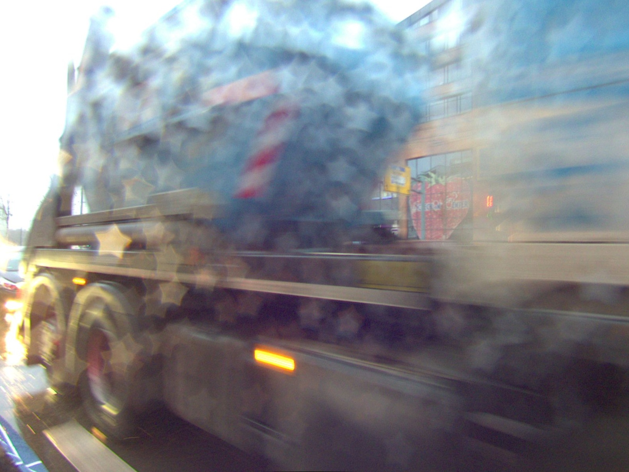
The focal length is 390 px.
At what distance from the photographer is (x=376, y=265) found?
3.92 meters

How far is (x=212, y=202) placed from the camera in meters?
2.31

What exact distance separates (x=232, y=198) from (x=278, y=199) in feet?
1.23

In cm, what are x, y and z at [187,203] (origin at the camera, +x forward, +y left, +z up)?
(250, 81, 20)

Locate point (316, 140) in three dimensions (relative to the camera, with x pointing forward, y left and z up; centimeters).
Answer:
(264, -1, 63)

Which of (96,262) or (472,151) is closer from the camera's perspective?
(472,151)

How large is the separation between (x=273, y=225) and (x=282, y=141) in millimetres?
674

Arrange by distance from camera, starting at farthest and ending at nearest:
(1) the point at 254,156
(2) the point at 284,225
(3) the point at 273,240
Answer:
(3) the point at 273,240 > (2) the point at 284,225 > (1) the point at 254,156

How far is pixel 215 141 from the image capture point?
2.62 metres

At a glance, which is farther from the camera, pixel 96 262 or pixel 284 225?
pixel 96 262

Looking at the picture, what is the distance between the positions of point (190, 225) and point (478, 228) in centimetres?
160

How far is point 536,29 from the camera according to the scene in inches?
44.2

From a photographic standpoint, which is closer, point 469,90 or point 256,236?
point 469,90

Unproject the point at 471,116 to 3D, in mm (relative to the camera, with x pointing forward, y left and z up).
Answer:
(1231, -492, 364)

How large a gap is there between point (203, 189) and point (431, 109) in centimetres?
193

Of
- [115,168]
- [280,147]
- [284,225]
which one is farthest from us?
[115,168]

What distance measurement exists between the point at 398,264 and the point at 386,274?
0.76 feet

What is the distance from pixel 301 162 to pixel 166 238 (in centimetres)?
98

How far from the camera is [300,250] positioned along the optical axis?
2.97 m

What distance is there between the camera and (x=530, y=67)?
3.42 feet

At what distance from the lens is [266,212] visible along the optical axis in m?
2.81

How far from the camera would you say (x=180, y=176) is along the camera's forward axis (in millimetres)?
2955

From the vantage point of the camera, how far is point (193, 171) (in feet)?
9.38
